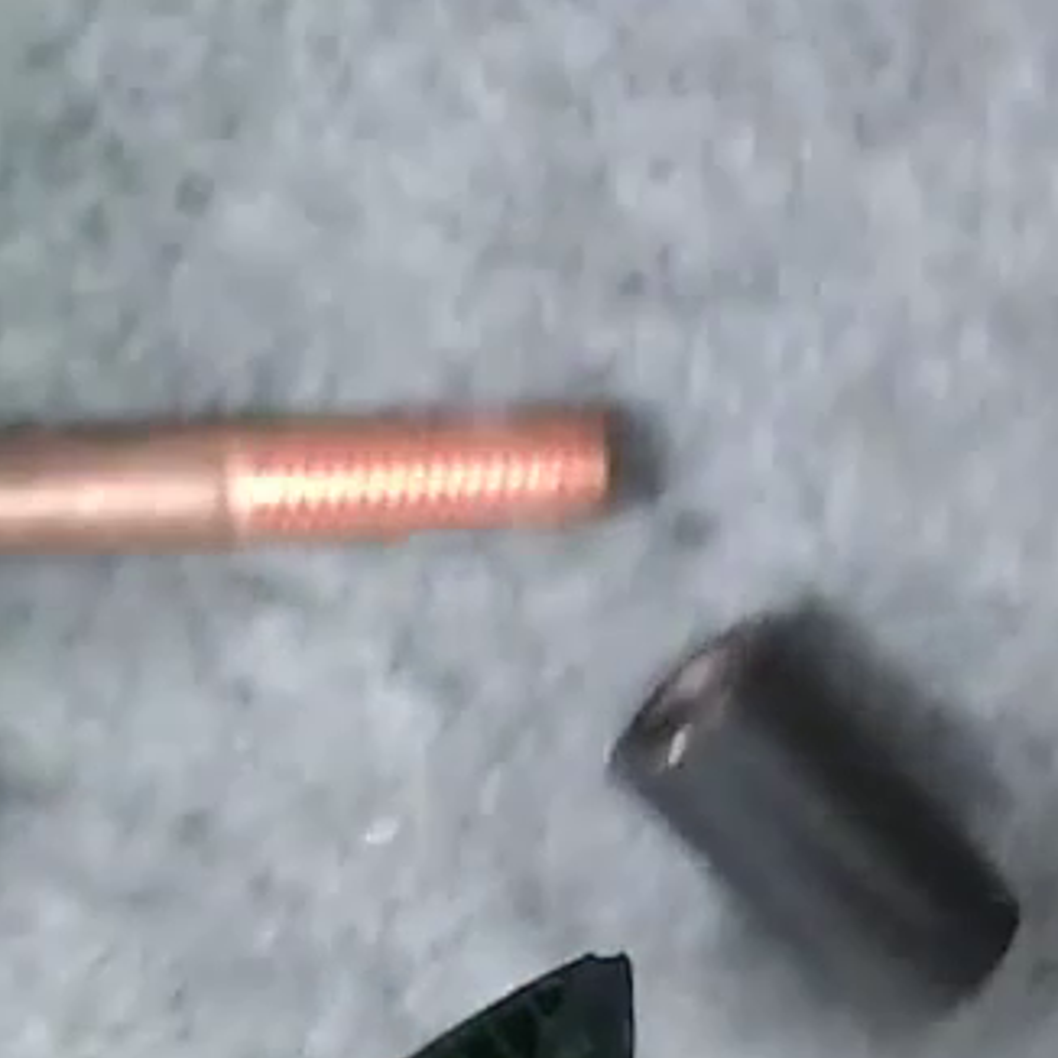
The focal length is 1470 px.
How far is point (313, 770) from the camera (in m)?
0.133
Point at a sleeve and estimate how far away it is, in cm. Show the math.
Position in the image: (819, 812)
Opposite edges: (685, 656), (994, 971)
Size in pixels = sqrt((994 - 685)^2 + (971 - 656)^2) = 441 px
True size: about 3.8 cm
Distance = focal length * true size / size in pixels = 1470 * 3.8 / 441 = 12.7 cm
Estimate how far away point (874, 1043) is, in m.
0.146
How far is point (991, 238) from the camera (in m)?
0.115
